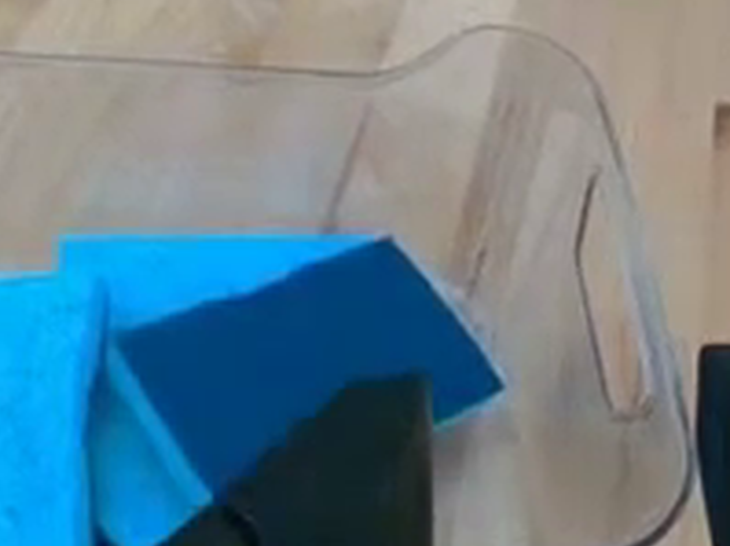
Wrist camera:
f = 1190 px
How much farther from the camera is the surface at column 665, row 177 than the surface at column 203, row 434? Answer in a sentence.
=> The depth of the surface at column 665, row 177 exceeds that of the surface at column 203, row 434 by 14.6 cm.
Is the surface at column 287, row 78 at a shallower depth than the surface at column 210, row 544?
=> No
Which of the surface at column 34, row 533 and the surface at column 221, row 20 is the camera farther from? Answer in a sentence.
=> Comparing the surface at column 34, row 533 with the surface at column 221, row 20, the object at greater depth is the surface at column 221, row 20.
